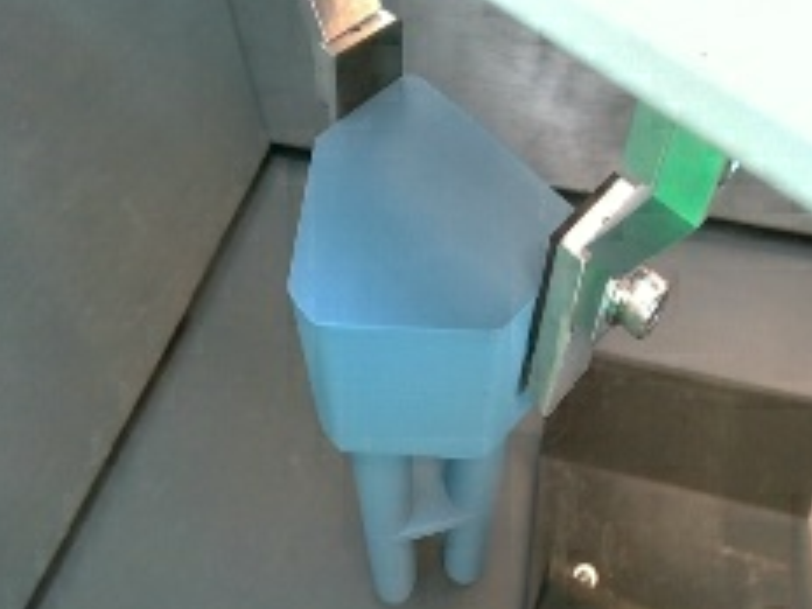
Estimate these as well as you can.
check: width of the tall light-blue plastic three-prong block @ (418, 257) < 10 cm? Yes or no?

Yes.

